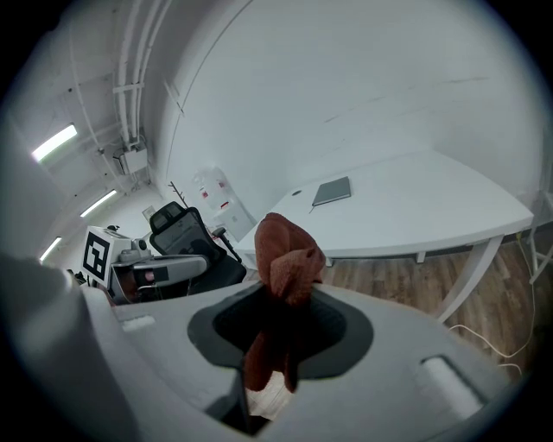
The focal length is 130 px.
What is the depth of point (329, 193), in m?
0.537
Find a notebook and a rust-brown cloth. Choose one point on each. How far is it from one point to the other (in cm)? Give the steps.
Notebook: pixel (333, 190), depth ≈ 55.1 cm
Rust-brown cloth: pixel (284, 258), depth ≈ 9.7 cm
Difference in the image plane ≈ 29.2 cm
Depth difference = 55.1 - 9.7 = 45.4 cm
Straight-line distance = √(difference in the image plane² + depth difference²) = √(29.2² + 45.4²) = 54.0 cm
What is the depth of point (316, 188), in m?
0.731
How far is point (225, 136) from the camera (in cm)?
106.2
